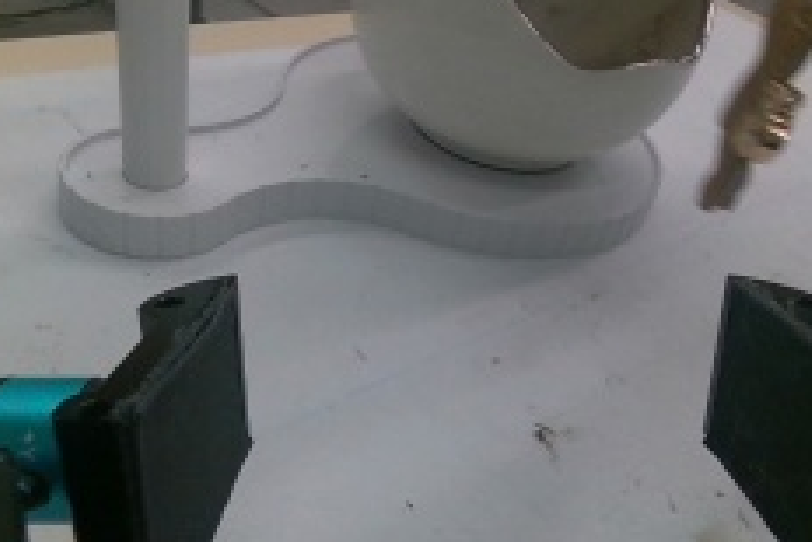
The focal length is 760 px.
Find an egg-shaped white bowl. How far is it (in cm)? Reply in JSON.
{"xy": [519, 110], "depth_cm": 25.8}
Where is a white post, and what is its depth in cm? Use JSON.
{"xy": [152, 162], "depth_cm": 23.7}
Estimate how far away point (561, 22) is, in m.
0.290
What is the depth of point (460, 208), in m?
0.272
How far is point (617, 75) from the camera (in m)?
0.248
